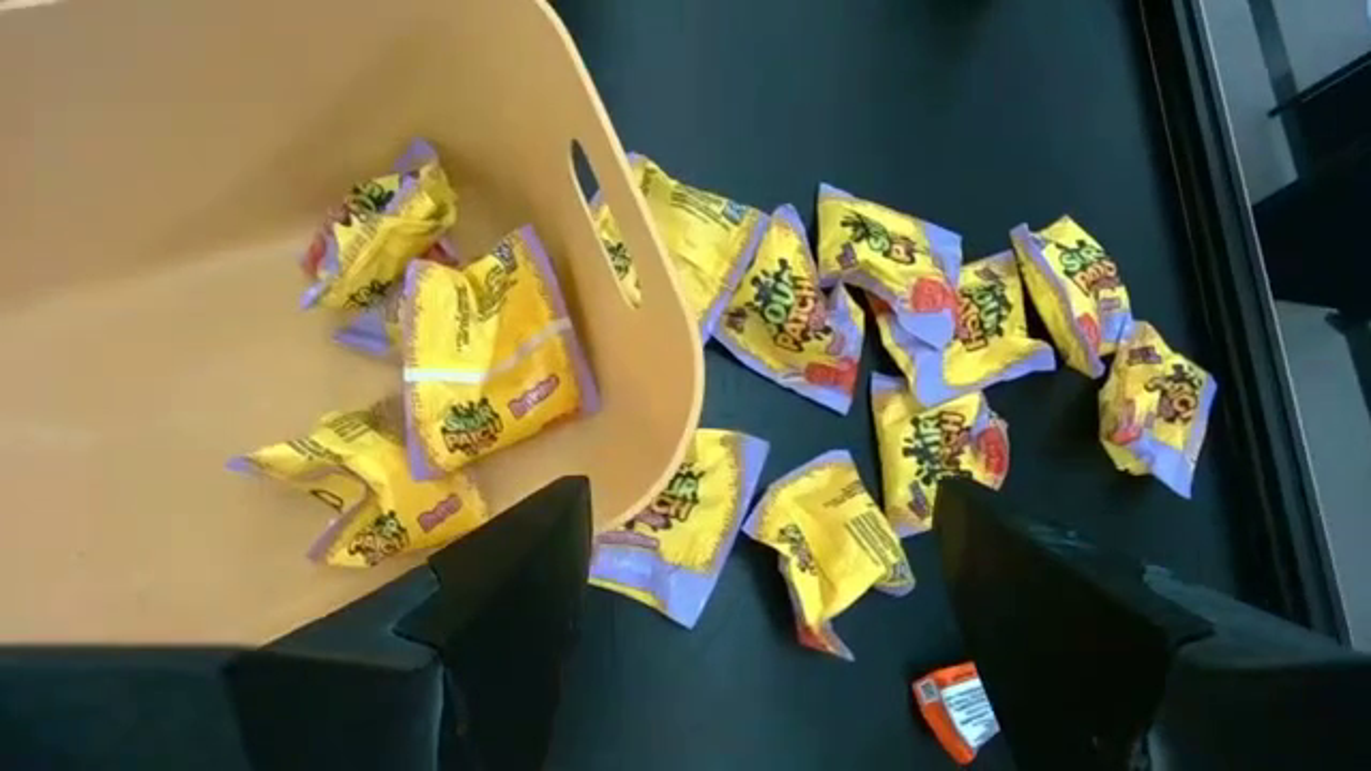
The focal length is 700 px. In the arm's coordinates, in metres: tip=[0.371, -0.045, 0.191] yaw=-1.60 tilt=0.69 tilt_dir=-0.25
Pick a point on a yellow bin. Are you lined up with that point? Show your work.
Yellow bin: pixel (643, 279)
Going straight down, the gripper lands at: (639, 571)
Error right in the picture ≈ -0.011 m
Error up in the picture ≈ 0.080 m
Picture right, in the arm's axes = (cos(yaw), sin(yaw)) = (cos(-1.60), sin(-1.60)) = (-0.029, -1.000)
Picture up, in the arm's axes = (-sin(yaw), cos(yaw)) = (1.000, -0.029)
Move = error right · picture right + error up · picture up = -0.011 · (-0.029, -1.000) + 0.080 · (1.000, -0.029) = (0.080, 0.009) m
New position = tip + move = (0.371, -0.045) + (0.080, 0.009) = (0.451, -0.036) m
Length of the move = √(0.080² + 0.009²) = 0.081 m
Lined up (within 0.02 m)? 0.081 ≥ 0.02, so no
